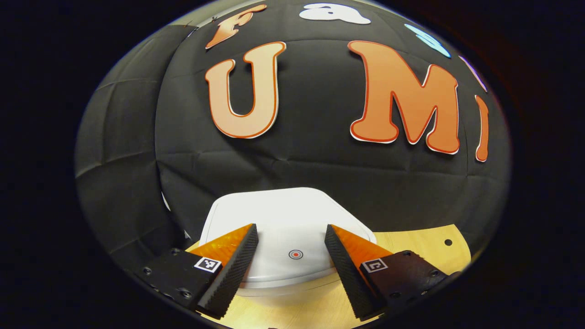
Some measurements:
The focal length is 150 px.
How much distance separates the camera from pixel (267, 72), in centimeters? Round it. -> 29 centimeters
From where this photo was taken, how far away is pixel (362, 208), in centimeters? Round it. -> 40 centimeters
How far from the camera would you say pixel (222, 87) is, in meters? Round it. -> 0.37 meters
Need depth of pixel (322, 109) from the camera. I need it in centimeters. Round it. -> 31 centimeters
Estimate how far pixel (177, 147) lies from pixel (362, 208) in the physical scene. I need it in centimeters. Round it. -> 74 centimeters
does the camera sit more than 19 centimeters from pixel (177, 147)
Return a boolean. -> true
